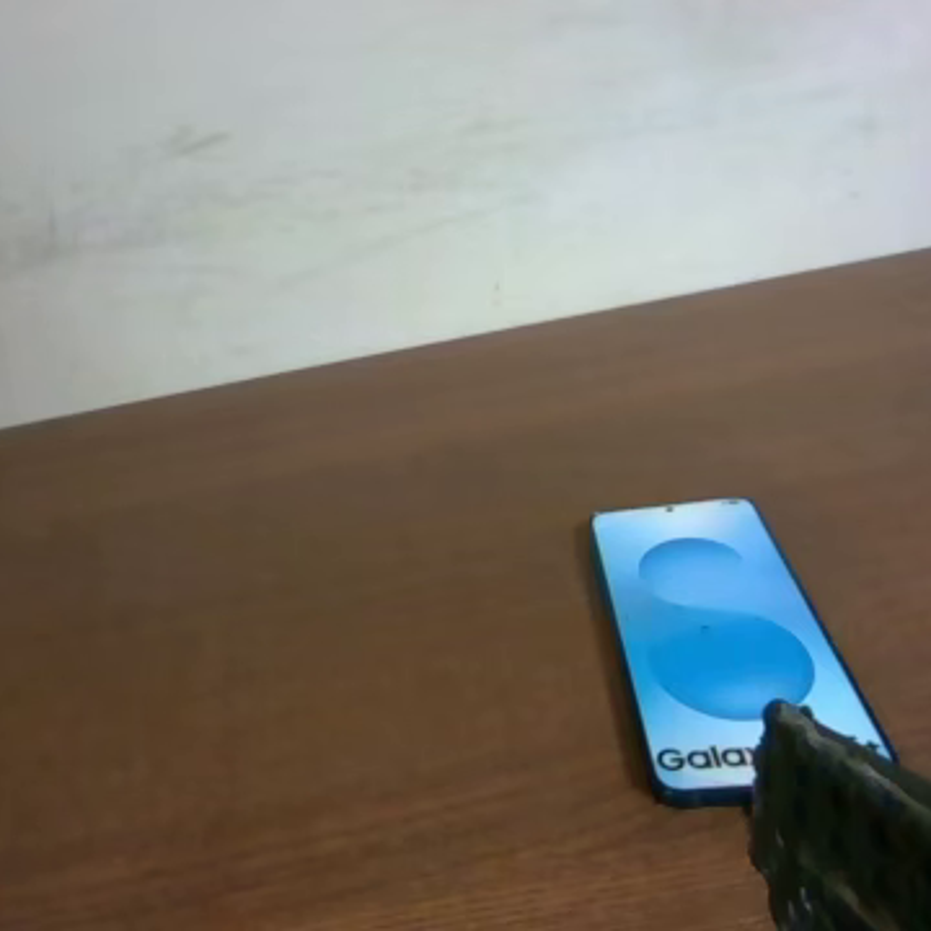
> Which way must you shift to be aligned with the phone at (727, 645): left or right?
Right, no doubt.
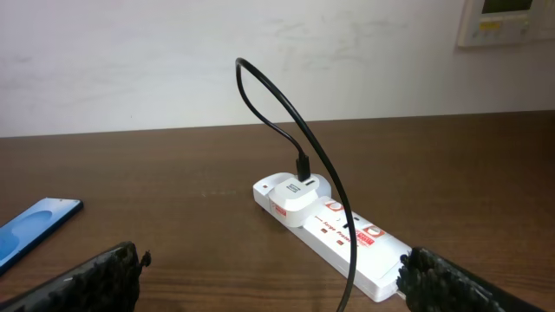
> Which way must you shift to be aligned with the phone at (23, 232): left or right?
Left, no doubt.
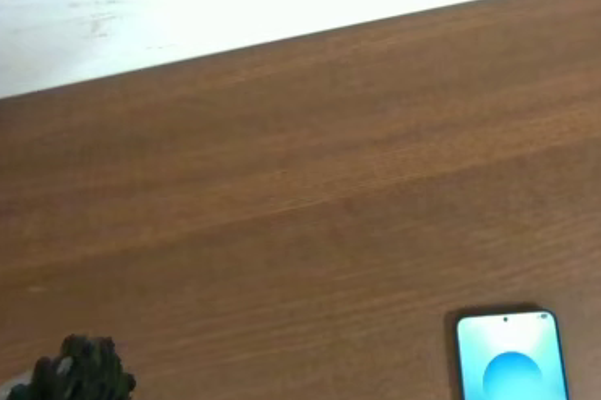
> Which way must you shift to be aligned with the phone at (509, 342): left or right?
Right, no doubt.
